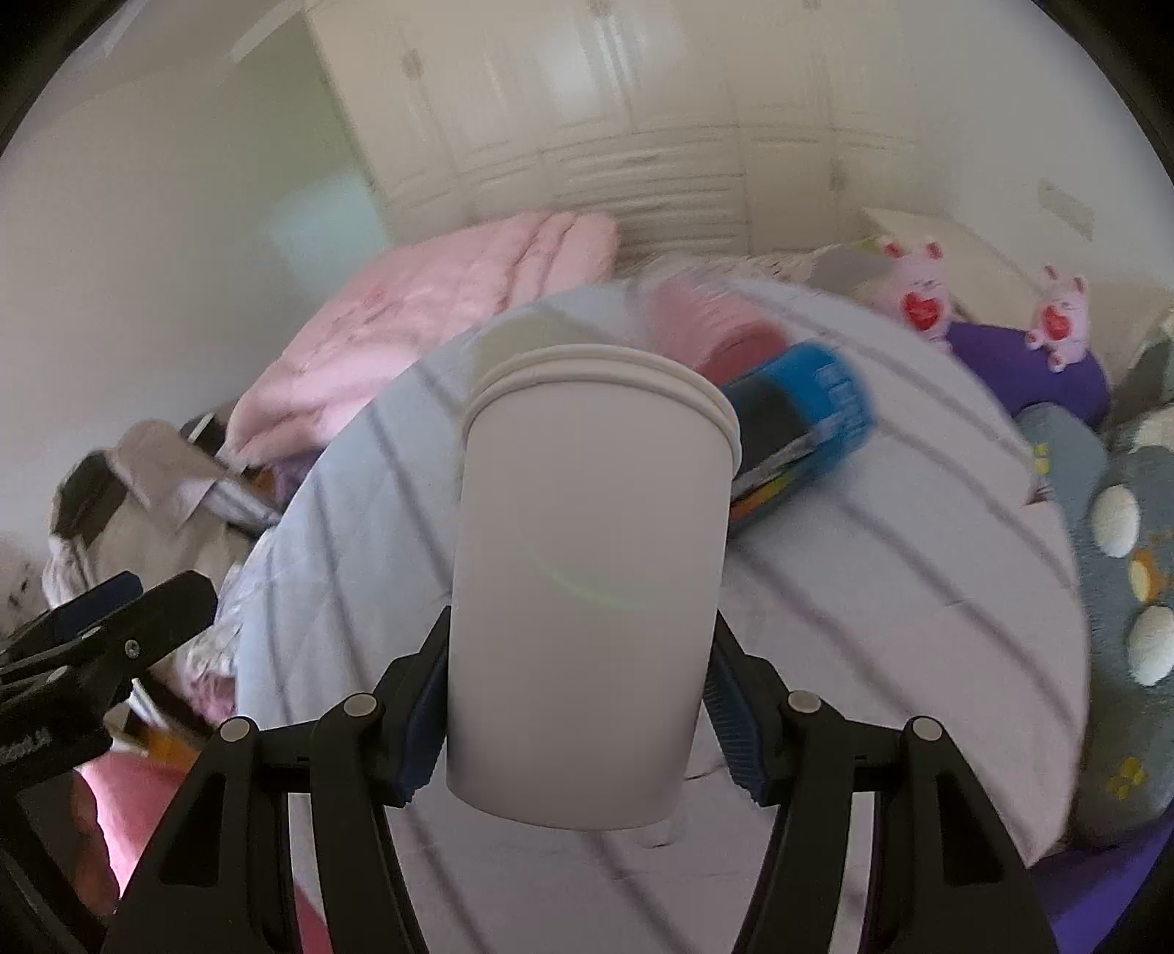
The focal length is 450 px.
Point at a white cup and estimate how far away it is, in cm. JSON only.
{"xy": [588, 580], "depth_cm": 7.8}
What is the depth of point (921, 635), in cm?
14.7
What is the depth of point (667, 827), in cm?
13.3
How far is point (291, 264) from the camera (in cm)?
219.1
